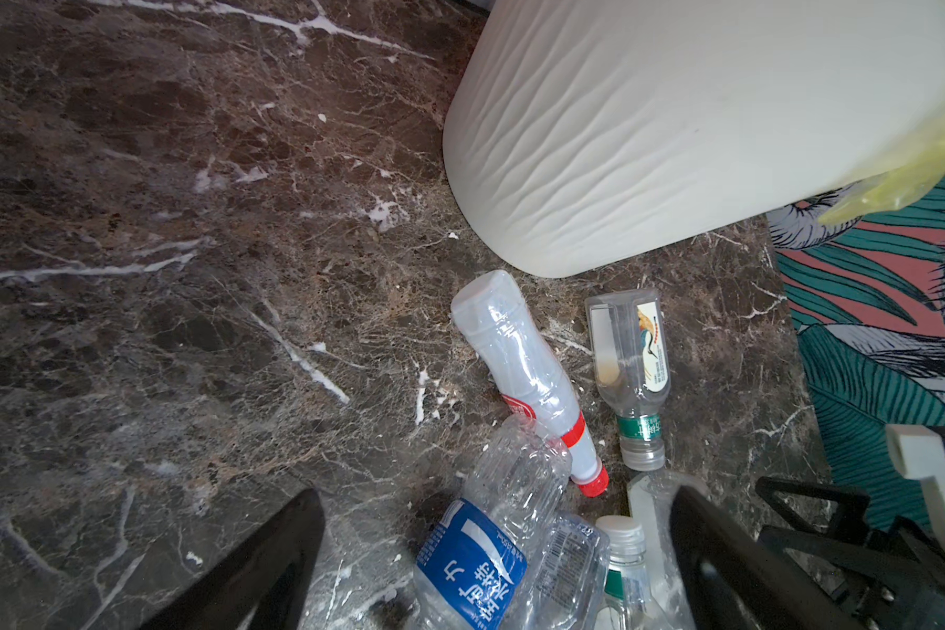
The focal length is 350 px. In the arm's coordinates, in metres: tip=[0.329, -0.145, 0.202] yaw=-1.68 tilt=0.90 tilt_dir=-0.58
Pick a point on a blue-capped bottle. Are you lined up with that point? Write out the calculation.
Blue-capped bottle: at (470, 569)
Going straight down, the gripper lands at: (364, 454)
Error right in the image ≈ 0.056 m
Error up in the image ≈ -0.058 m
Image right, in the arm's axes = (cos(yaw), sin(yaw)) = (cos(-1.68), sin(-1.68)) = (-0.109, -0.994)
Image up, in the arm's axes = (-sin(yaw), cos(yaw)) = (0.994, -0.109)
Move = error right · image right + error up · image up = 0.056 · (-0.109, -0.994) + (-0.058) · (0.994, -0.109) = (-0.064, -0.049) m
Goal = tip + move = (0.329, -0.145) + (-0.064, -0.049) = (0.265, -0.194) m
Length of the move = √((-0.064)² + (-0.049)²) = 0.081 m
Lined up (within 0.02 m)? 0.081 ≥ 0.02, so no
